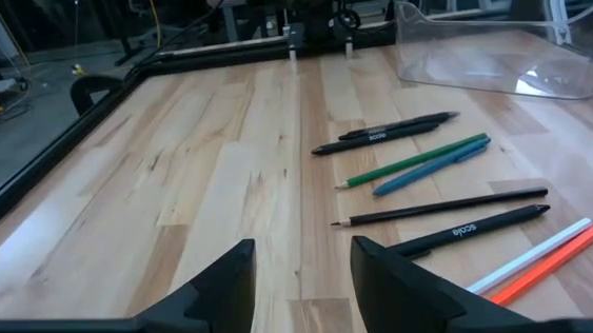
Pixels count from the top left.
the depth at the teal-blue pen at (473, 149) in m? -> 0.339 metres or so.
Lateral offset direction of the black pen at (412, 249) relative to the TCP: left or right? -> For the black pen at (412, 249), it's right.
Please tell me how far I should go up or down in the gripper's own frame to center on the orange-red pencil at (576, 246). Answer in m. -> It's 0.056 metres down in the gripper's frame.
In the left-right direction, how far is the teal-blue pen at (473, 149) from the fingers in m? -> Estimate: 0.192 metres right.
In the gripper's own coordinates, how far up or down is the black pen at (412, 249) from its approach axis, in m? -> Shift 0.068 metres down.
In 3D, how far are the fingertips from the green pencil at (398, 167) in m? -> 0.257 metres.
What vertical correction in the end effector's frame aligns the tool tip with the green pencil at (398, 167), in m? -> Shift 0.034 metres down.
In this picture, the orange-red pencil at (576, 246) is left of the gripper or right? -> Right, no doubt.
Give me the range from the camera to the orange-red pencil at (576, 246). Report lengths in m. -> Around 0.229 metres.
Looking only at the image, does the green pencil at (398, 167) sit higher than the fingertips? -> Yes.
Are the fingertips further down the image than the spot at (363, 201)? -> Yes.
